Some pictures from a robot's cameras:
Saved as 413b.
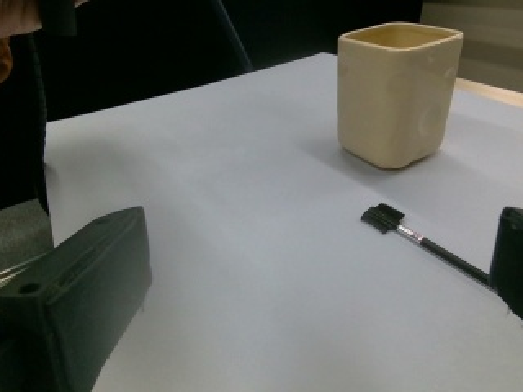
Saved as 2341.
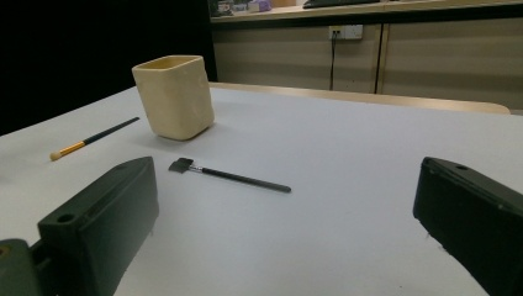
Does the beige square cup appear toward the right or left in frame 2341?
Left.
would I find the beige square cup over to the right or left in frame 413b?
Right.
